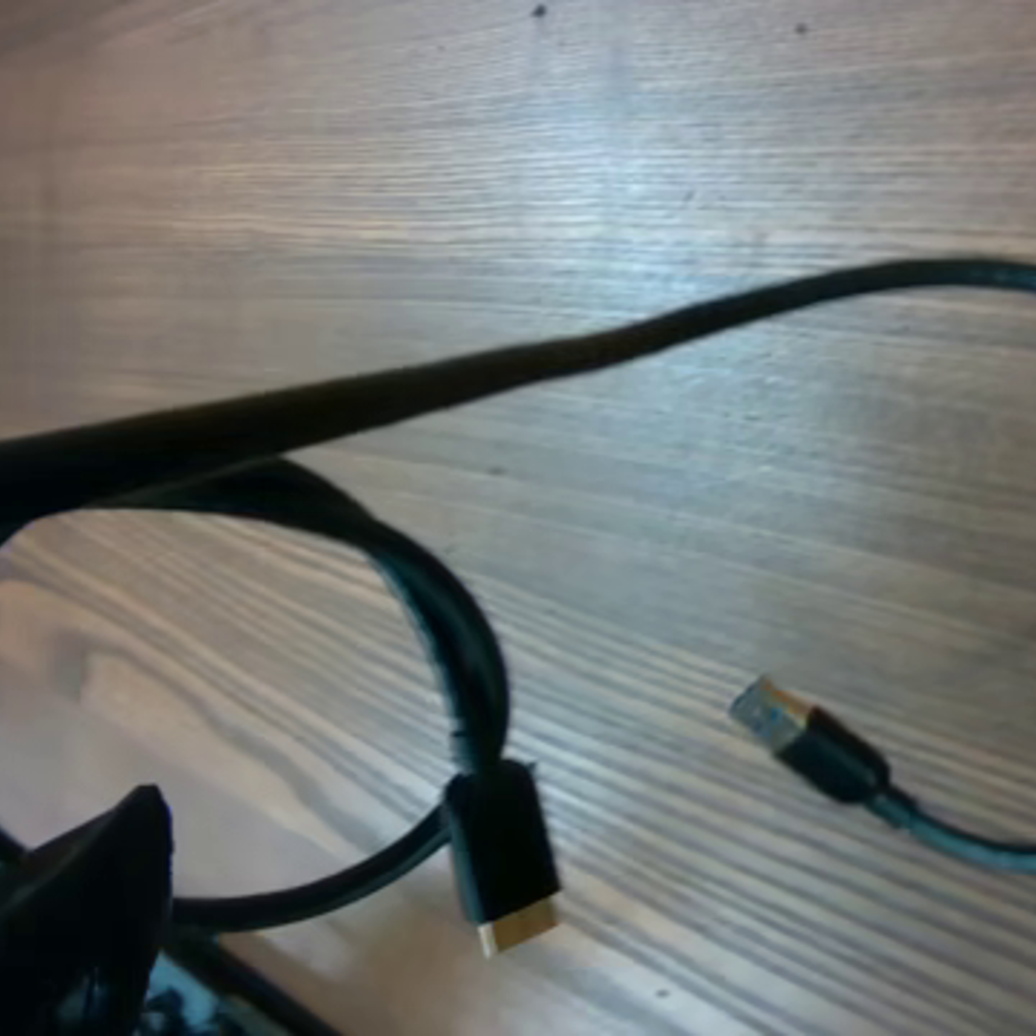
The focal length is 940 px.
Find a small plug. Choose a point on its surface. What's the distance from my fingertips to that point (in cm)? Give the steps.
Where the fingertips would meet: pixel (621, 859), depth ≈ 9.5 cm
Small plug: pixel (507, 879), depth ≈ 14.8 cm
Forward = object depth - fingertip depth = 14.8 - 9.5 = 5.3 cm
Right of the fingertips ≈ -1.8 cm
Down from the fingertips ≈ 2.3 cm
Distance = √(forward² + right² + down²) = √(5.3² + (-1.8)² + 2.3²) = 6.1 cm
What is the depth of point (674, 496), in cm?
31.6
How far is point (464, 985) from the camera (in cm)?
38.0
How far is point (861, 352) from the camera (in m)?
0.278
